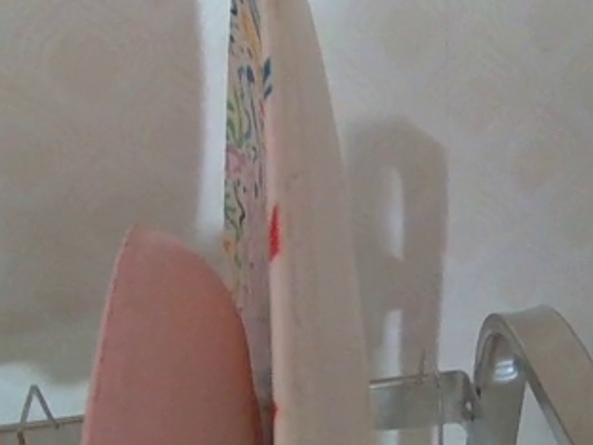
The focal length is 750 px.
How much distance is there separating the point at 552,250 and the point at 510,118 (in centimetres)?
8.2

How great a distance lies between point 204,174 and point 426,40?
0.109 metres

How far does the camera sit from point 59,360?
367 millimetres

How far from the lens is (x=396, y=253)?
36.3 cm

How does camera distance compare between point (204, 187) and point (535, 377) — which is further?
point (204, 187)

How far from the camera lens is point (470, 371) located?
1.356 ft

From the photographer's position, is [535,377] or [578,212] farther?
[578,212]

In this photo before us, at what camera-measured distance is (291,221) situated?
0.073 m

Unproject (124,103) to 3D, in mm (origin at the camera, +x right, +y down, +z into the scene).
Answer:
(-68, -47, 304)

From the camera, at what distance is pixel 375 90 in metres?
0.316

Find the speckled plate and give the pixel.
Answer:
(306, 259)

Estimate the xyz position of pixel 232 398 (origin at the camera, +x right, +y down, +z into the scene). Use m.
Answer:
(-0.012, 0.033, 0.142)

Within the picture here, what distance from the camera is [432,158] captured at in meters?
0.338

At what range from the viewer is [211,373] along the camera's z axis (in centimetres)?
14.0

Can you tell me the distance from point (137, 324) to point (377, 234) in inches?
9.10

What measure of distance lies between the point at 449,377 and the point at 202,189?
0.435 feet

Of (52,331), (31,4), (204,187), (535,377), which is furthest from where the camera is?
(52,331)

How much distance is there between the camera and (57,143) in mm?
308
